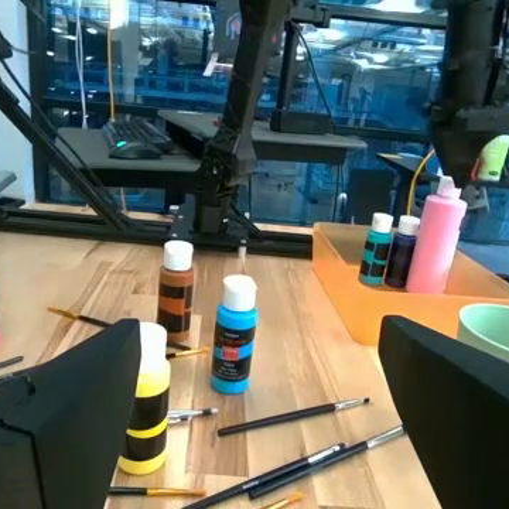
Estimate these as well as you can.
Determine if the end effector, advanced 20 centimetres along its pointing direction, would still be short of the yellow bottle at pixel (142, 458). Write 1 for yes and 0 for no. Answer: 0
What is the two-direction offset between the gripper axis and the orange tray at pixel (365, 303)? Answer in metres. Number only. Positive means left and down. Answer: [-0.133, 0.157]
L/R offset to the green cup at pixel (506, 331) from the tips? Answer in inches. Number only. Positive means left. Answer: -8.1
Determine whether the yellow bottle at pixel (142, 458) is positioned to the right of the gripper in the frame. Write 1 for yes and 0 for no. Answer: 0
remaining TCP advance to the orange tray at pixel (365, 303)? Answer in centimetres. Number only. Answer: 32.7
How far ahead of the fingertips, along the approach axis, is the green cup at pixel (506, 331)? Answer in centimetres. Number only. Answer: 21.3
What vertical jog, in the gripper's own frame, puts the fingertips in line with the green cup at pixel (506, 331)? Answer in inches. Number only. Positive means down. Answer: 4.9
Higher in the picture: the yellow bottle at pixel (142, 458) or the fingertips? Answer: the fingertips
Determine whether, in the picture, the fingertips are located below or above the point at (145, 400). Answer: above
